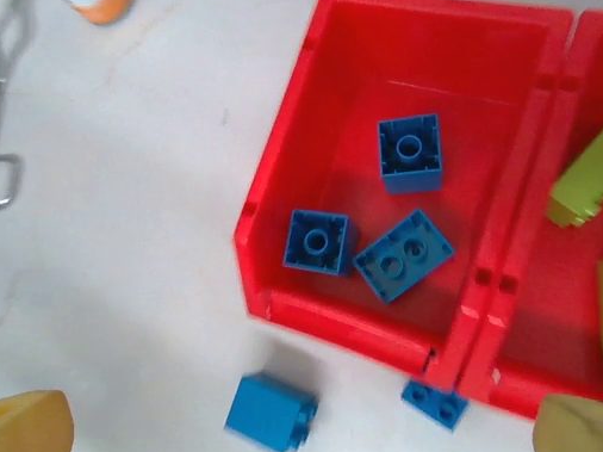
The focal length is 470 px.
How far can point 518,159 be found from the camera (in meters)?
0.20

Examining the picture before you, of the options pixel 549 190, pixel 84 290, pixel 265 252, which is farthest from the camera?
pixel 84 290

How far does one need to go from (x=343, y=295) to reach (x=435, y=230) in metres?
0.07

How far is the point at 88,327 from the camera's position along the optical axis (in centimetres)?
33.9

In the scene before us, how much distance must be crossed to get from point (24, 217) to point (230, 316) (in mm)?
202

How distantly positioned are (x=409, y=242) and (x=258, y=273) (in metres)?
0.09

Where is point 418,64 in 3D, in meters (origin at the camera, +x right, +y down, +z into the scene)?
(0.068, -0.093, 0.276)

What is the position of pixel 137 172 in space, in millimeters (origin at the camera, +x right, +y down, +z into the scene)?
(-123, -40, 352)

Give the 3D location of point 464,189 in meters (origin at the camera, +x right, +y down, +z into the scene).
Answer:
(0.096, -0.022, 0.278)

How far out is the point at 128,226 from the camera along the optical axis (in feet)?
1.13

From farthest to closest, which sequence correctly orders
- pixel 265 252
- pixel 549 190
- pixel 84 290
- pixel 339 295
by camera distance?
pixel 84 290
pixel 339 295
pixel 265 252
pixel 549 190

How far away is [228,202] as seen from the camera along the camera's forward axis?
325mm

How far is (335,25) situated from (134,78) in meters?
0.19

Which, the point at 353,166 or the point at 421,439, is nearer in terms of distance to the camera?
the point at 421,439

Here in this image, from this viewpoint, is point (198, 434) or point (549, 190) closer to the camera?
point (549, 190)

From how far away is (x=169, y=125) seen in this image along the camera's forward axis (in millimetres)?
352

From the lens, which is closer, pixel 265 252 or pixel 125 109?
pixel 265 252

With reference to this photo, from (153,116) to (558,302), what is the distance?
30.0cm

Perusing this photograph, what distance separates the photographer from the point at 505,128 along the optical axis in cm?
27.6

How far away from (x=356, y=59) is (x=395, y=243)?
11.2cm

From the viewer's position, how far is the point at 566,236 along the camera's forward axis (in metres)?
0.26

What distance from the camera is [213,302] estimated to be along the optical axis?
314 mm

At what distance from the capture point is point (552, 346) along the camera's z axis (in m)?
0.25
